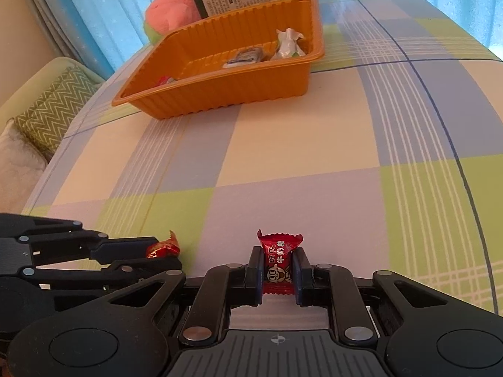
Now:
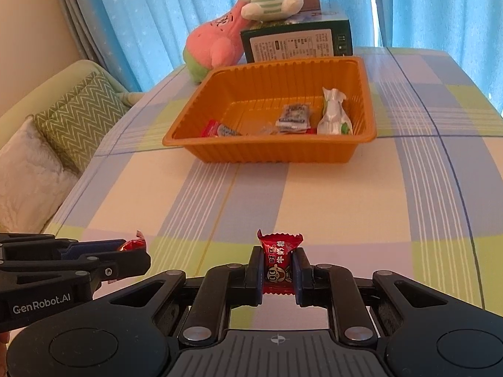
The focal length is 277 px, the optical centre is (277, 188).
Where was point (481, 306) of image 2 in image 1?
[480, 238]
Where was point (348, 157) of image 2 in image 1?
[303, 89]
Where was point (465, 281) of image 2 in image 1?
[454, 206]
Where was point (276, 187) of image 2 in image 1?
[226, 129]
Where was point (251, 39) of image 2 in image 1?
out of view
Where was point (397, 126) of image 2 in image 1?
[360, 56]
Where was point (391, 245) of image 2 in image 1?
[355, 172]
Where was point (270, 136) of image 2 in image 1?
[212, 73]
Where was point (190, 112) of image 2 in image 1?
[141, 72]
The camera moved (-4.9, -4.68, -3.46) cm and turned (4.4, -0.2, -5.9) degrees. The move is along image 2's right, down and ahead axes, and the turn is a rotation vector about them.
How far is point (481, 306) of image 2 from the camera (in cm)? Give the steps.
Match in image 1: (480, 238)
Lens distortion: too large to triangulate
Estimated depth ≈ 18.7 cm
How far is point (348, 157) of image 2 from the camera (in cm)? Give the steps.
Match in image 1: (303, 89)
Lens distortion: too large to triangulate
Estimated depth ≈ 33.6 cm
